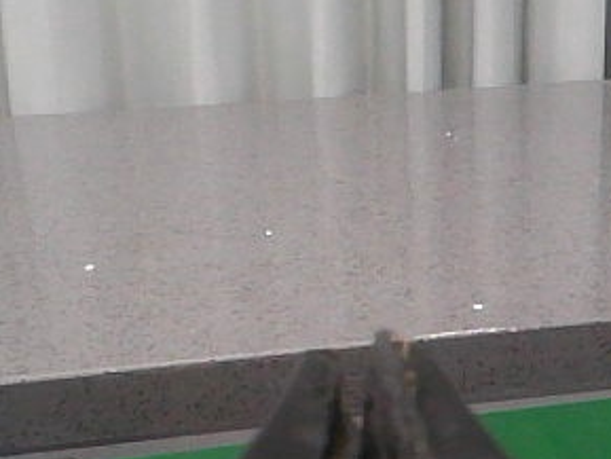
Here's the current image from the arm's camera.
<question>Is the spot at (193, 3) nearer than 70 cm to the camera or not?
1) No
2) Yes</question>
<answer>1</answer>
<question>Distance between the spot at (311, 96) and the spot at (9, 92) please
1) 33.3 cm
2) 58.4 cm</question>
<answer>1</answer>
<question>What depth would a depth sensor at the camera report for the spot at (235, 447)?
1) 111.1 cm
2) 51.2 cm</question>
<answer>2</answer>
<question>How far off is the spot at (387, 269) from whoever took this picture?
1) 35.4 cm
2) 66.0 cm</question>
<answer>2</answer>
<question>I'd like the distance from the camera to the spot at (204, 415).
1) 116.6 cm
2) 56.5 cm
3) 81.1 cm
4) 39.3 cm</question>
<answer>2</answer>
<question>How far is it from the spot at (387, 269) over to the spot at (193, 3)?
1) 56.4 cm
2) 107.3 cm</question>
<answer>1</answer>
